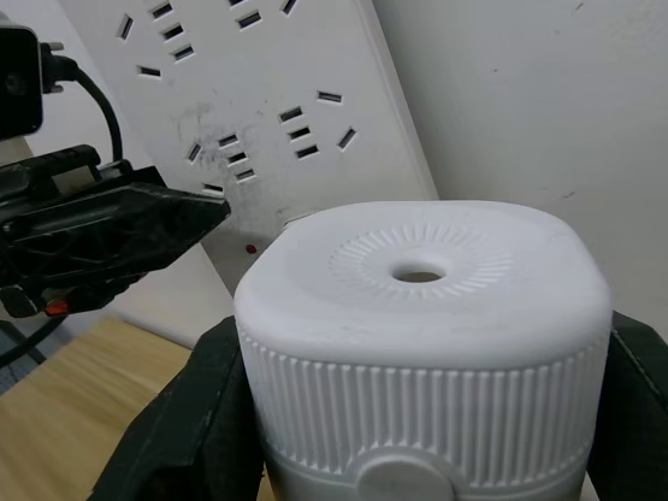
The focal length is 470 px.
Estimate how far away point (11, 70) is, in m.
0.173
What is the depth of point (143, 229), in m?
0.147
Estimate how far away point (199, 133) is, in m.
0.167
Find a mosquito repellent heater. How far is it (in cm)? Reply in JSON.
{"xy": [424, 365], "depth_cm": 5.8}
